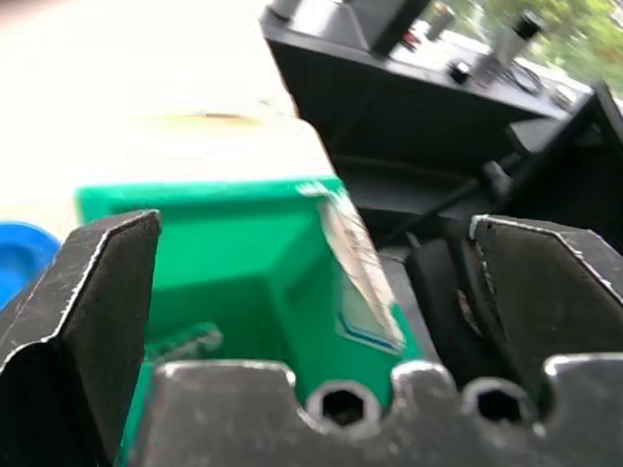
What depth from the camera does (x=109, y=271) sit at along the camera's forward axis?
70 millimetres

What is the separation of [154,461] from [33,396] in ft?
0.072

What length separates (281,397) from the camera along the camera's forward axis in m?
0.052

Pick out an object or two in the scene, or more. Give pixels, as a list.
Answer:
- green bin (244, 263)

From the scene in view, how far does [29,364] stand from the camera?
0.182 ft

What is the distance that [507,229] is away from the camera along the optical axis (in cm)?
9.6

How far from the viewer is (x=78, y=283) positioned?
0.209 feet

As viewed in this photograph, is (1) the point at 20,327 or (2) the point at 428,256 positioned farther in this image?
(2) the point at 428,256

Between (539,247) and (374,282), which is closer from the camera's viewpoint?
(539,247)

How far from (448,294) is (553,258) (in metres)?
0.864

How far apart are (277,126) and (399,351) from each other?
0.240 metres

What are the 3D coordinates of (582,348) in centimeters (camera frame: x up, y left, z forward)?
(-1.6, -3.7, 7.1)

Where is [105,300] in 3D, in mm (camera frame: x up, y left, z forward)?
(-9, 28, 68)

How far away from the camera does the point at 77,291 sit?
0.062 metres

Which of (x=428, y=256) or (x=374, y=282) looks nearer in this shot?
(x=374, y=282)

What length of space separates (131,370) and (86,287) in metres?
0.020

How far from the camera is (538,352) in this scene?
0.083 metres

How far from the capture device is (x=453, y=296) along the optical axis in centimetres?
91.4
